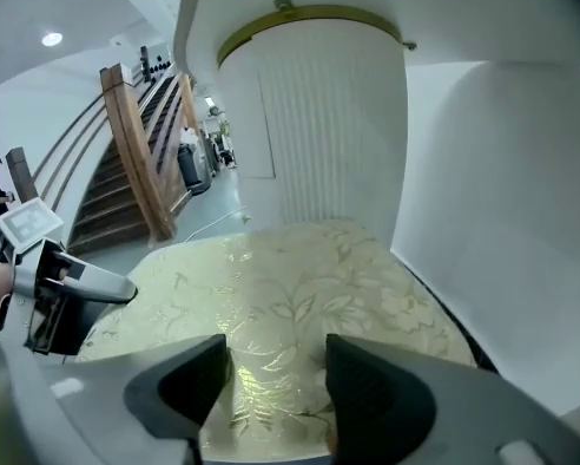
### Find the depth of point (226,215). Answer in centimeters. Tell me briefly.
Measured from the camera, point (226,215) is 152 cm away.

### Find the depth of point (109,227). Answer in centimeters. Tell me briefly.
Measured from the camera, point (109,227) is 132 cm away.

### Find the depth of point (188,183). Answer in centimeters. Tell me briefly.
Measured from the camera, point (188,183) is 237 cm away.

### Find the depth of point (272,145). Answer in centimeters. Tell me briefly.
Measured from the camera, point (272,145) is 27 cm away.

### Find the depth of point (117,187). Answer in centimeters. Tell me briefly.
Measured from the camera, point (117,187) is 153 cm away.

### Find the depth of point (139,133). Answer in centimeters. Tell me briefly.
Measured from the camera, point (139,133) is 90 cm away.

